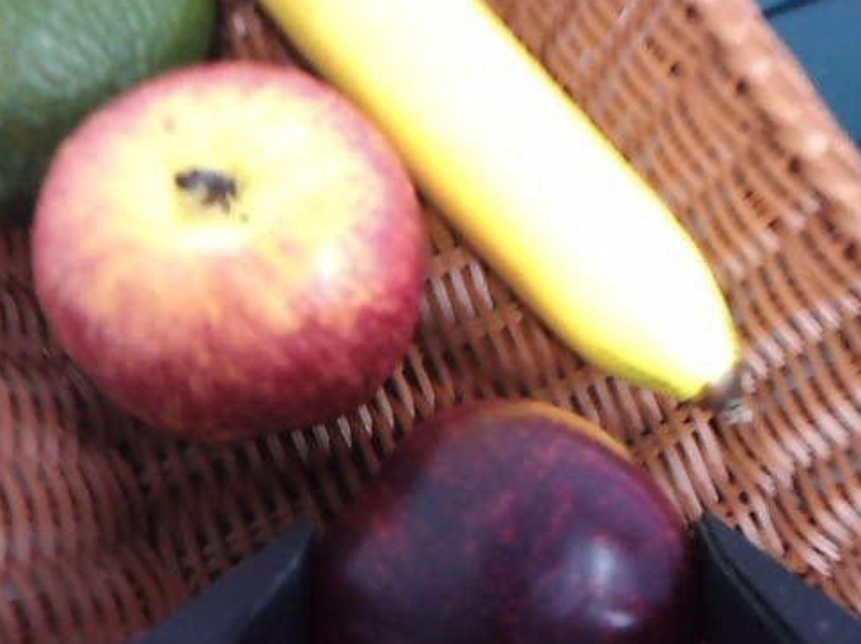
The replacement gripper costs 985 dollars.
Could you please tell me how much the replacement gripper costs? 985 dollars
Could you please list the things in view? Red-and-yellow apple, banana, dark purple fruit, green fruit, wicker basket, black gripper jaws
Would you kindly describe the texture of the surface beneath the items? It has a brown, woven wicker texture.
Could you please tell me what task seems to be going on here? Picking up or placing fruit
